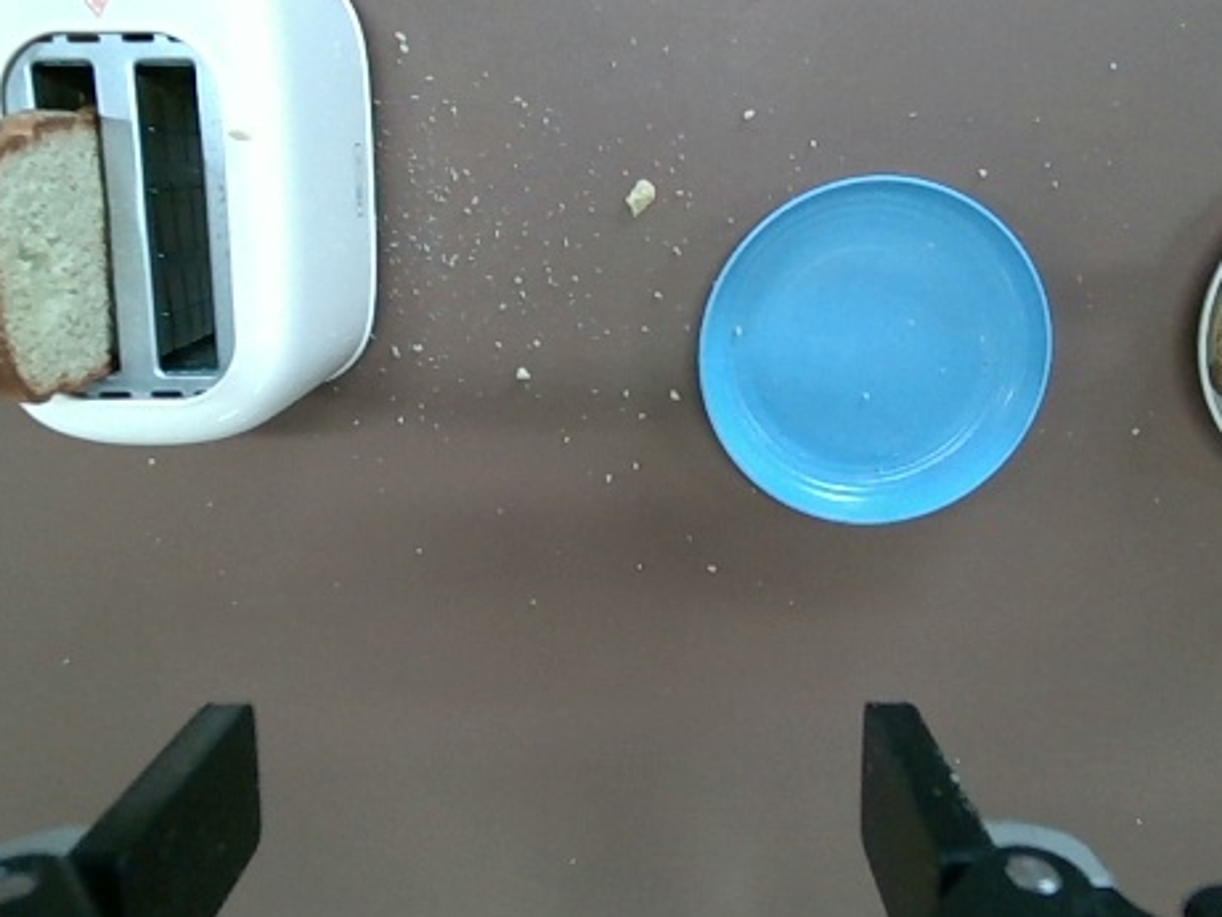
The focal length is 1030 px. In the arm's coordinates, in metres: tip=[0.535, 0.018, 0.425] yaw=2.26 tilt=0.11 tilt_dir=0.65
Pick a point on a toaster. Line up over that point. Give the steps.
Toaster: at (216, 54)
Going straight down, the gripper lands at: (614, 294)
Gap right in the image ~ -0.153 m
Gap up in the image ~ 0.126 m
Image right, in the arm's axes = (cos(yaw), sin(yaw)) = (cos(2.26), sin(2.26)) = (-0.636, 0.772)
Image up, in the arm's axes = (-sin(yaw), cos(yaw)) = (-0.772, -0.636)
Move = gap right * image right + gap up * image up = -0.153 * (-0.636, 0.772) + 0.126 * (-0.772, -0.636) = (0.000, -0.198) m
Goal = tip + move = (0.535, 0.018) + (0.000, -0.198) = (0.535, -0.180) m
Distance to move = sqrt(0.000**2 + (-0.198)**2) = 0.198 m
Already lined up (within 0.02 m)? 0.198 >= 0.02, so no
